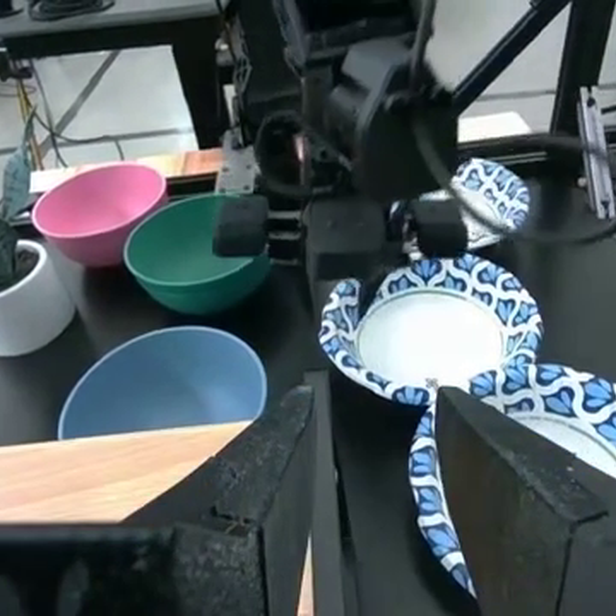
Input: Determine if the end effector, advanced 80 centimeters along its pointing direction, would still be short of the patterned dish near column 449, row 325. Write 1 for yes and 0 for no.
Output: 0
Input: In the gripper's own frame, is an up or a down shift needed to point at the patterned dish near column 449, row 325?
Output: In the tool frame, the vertical direction toward the patterned dish near column 449, row 325 is down.
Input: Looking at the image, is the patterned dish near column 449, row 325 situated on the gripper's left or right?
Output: The lateral correction needed for the patterned dish near column 449, row 325 is to the right.
